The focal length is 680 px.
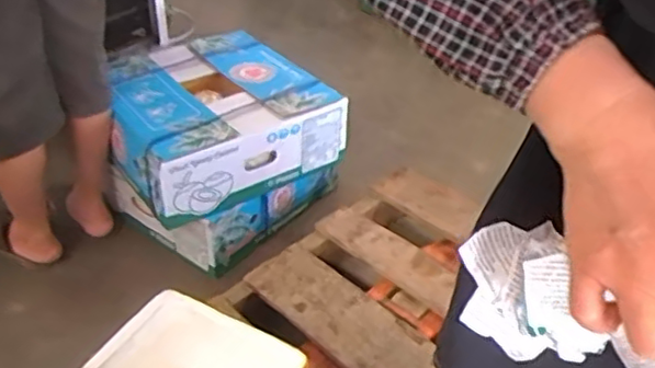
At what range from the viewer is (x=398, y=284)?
1.305 metres

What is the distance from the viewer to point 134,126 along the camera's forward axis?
1.272 metres

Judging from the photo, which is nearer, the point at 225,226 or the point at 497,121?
the point at 225,226

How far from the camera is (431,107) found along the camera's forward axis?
6.627ft

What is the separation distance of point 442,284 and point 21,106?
81.8cm

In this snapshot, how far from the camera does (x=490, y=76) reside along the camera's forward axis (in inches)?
13.76

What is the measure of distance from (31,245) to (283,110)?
0.587 m

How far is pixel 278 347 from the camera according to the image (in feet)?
3.715

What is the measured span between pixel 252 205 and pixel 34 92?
1.591ft

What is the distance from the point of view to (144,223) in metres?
1.475

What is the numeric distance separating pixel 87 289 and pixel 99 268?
0.050m

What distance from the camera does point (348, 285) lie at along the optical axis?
1.275m

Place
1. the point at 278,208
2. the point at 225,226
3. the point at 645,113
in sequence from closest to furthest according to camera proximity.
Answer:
the point at 645,113 < the point at 225,226 < the point at 278,208

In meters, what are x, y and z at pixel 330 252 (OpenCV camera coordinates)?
(0.006, 0.143, 1.426)

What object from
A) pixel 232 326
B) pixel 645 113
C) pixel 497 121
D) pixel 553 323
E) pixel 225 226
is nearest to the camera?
pixel 645 113

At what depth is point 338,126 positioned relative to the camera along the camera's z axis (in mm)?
1451

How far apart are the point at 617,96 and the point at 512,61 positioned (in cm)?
5.1

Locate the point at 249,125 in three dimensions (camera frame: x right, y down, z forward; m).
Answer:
(-0.151, -0.114, 1.309)

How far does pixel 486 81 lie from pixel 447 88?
174.2 centimetres

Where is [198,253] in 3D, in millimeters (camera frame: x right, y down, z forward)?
(-266, 143, 1389)

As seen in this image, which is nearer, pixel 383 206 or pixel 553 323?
pixel 553 323

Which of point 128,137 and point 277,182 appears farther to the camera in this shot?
point 277,182

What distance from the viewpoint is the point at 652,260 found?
31.7 centimetres
